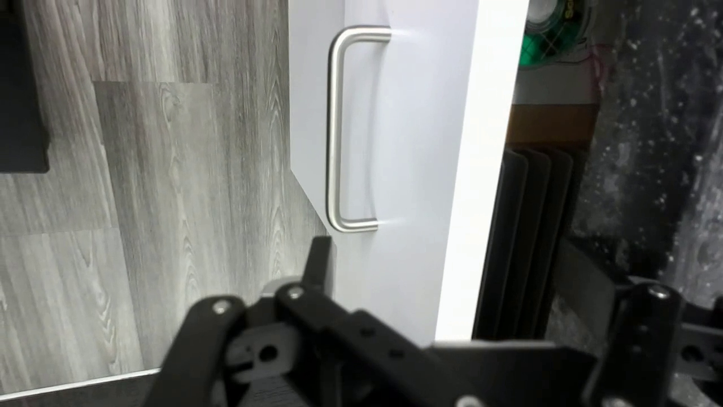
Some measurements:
The camera sees point (673, 94) at a depth of 5.0 inches.
Looking through the camera, point (462, 24) is about 6.2 inches away.
Of point (539, 274) and point (235, 191), the one with the larger depth is point (235, 191).
Comparing point (27, 369) with point (451, 212), the nearer to the camera is point (451, 212).
